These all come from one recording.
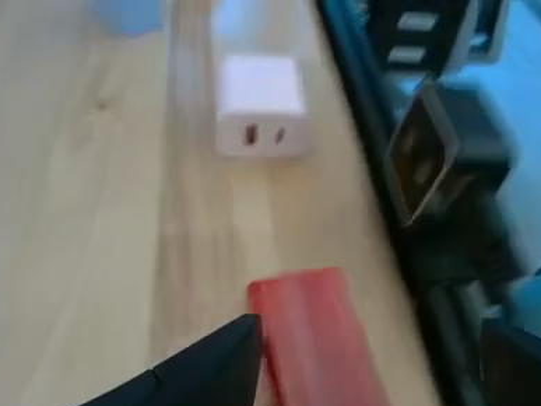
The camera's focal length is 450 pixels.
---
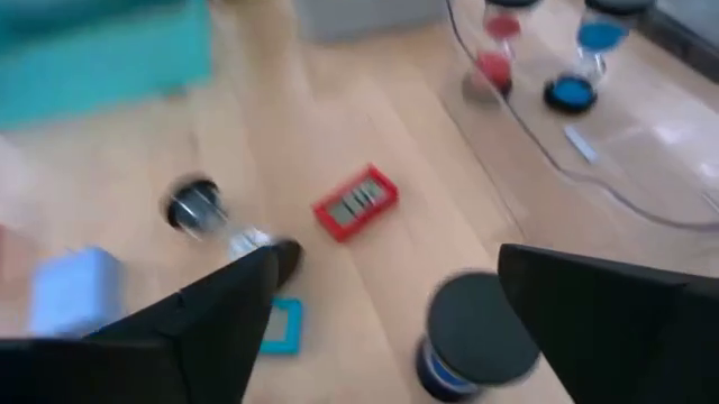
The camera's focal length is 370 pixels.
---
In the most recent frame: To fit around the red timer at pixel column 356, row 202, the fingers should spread 0.04m.
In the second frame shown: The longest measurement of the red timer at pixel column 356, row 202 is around 0.06m.
